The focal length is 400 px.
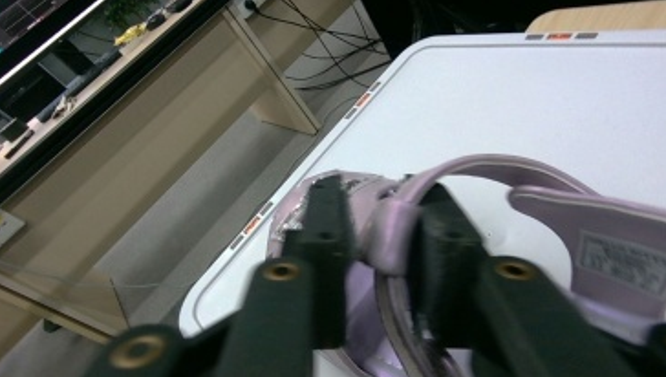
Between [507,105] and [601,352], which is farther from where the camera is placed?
[507,105]

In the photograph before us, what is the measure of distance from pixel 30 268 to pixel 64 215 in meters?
0.197

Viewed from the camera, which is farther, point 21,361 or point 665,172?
point 21,361

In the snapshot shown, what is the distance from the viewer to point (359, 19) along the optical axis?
2.034m

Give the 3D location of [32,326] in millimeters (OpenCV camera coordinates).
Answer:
(-991, 455, 1333)

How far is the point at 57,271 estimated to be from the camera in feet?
4.442

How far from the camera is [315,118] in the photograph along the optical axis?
194.1 cm

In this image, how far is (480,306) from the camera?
6.7cm

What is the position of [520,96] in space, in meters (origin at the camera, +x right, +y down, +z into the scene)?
(0.093, -0.046, 0.194)

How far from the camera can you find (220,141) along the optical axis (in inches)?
94.88

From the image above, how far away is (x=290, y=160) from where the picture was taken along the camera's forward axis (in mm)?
1892

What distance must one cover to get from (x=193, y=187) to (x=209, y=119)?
78.6 cm

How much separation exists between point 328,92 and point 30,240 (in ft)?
4.498

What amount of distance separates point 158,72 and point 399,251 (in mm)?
1505

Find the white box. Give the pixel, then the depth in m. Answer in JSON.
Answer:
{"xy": [595, 88], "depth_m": 0.171}

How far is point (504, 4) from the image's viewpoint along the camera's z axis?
1.157m

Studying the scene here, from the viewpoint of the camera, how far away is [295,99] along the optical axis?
1.764 m
